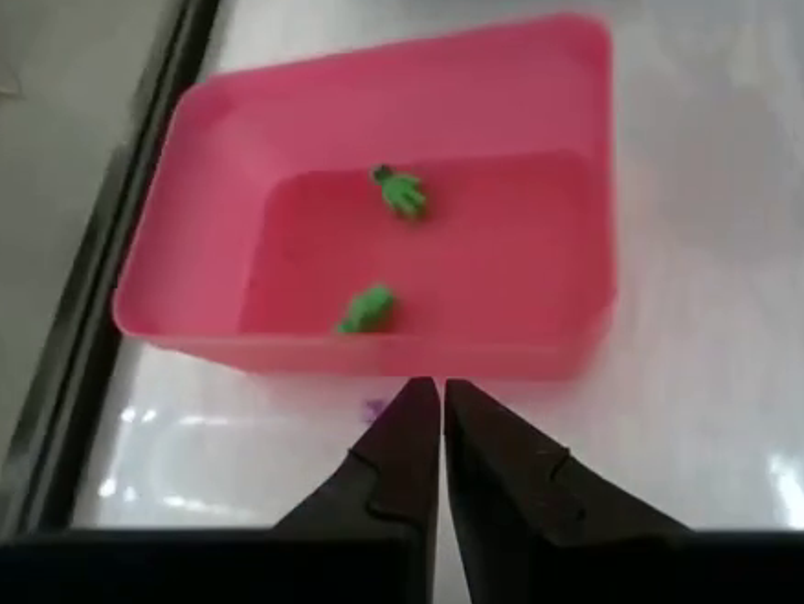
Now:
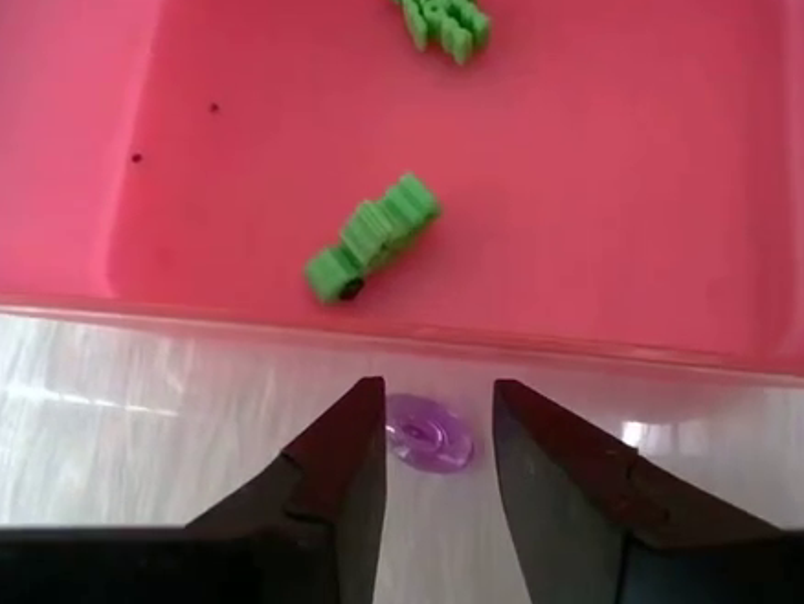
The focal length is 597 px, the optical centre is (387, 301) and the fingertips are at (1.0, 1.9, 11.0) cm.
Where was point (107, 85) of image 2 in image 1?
[237, 248]
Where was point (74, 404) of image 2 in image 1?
[212, 424]
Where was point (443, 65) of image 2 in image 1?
[406, 222]
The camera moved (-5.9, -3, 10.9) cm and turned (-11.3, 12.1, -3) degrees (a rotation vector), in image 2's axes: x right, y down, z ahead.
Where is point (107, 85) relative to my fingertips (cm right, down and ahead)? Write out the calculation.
Same point in image 1: (237, 248)
Lens distortion: small, but the parallax is too slight for a reliable depth
Depth: about 14.9 cm
Right of the camera = (x - centre x) * depth / focal length = (107 - 387) * 14.9 / 597 = -7.0 cm
Down from the camera = (y - centre y) * depth / focal length = (85 - 301) * 14.9 / 597 = -5.4 cm
From the fingertips = (right, down, depth) - fingertips = (-7.0, -5.4, 14.9) - (1.0, 1.9, 11.0) = (-8.0, -7.3, 3.9) cm
Between the fingers? no
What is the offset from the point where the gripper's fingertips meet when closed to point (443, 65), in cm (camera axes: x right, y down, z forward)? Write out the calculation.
Same point in image 1: (406, 222)
Lens distortion: small
Corrected for the turn = (406, 222) rotated by (11.3, -12.1, 3) degrees = (284, 92)
Parallax in x = 284 - 443 = -159 px
Pixels from centre = 284 - 387 = -103 px
Depth = (focal length * move right - pixels from centre * move ahead) / parallax = (597 * (-5.9) - (-103) * 10.9) / (-159) = (-3522.3 - (-1122.7)) / (-159) = -2399.6 / (-159) = 15.1 cm
Right of the camera = (x - centre x) * depth / focal length = (443 - 387) * 15.1 / 597 = 1.4 cm
Down from the camera = (y - centre y) * depth / focal length = (65 - 301) * 15.1 / 597 = -6.0 cm
From the fingertips = (right, down, depth) - fingertips = (1.4, -6.0, 15.1) - (1.0, 1.9, 11.0) = (0.4, -7.9, 4.1) cm
Between the fingers? no
